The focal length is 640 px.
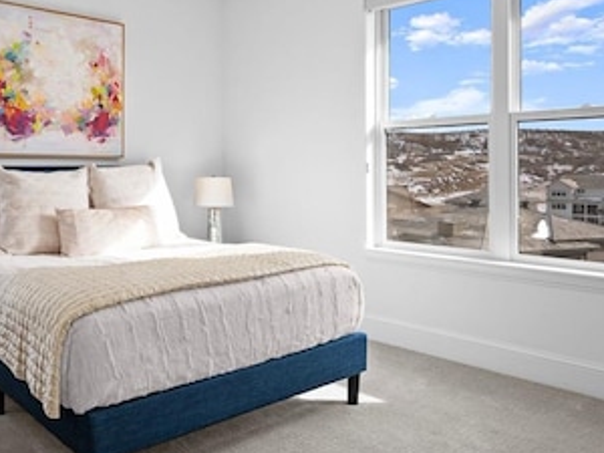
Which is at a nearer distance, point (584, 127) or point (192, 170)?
point (584, 127)

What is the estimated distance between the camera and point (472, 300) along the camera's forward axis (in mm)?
3932

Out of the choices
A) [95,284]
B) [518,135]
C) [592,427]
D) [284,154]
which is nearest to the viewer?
[95,284]

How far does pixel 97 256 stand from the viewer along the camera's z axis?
3.35m

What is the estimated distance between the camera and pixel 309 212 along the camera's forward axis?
475cm

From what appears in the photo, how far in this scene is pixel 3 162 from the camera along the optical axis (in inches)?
154

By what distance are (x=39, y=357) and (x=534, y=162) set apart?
283 cm

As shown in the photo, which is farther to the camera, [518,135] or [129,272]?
[518,135]

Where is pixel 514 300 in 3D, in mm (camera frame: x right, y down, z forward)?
(1157, 403, 3763)

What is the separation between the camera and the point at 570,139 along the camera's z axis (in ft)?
11.8

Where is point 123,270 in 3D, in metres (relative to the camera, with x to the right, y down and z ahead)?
(-0.77, 0.19, 2.69)

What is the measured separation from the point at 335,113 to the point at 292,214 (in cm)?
84

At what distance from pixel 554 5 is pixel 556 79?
406 millimetres

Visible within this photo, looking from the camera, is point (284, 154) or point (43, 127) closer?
point (43, 127)

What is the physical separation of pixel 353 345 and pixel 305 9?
2.61 meters

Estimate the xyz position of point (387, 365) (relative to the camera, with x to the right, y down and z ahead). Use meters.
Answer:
(0.48, 0.81, 3.91)

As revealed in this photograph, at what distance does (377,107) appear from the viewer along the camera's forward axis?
4.39 m

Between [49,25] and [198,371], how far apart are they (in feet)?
9.20

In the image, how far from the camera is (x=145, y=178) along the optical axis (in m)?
4.17

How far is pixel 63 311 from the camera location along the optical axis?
7.19 ft

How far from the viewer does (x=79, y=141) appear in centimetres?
429

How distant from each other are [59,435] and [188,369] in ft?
1.73

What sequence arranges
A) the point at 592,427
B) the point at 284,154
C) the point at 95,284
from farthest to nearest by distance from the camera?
the point at 284,154 → the point at 592,427 → the point at 95,284
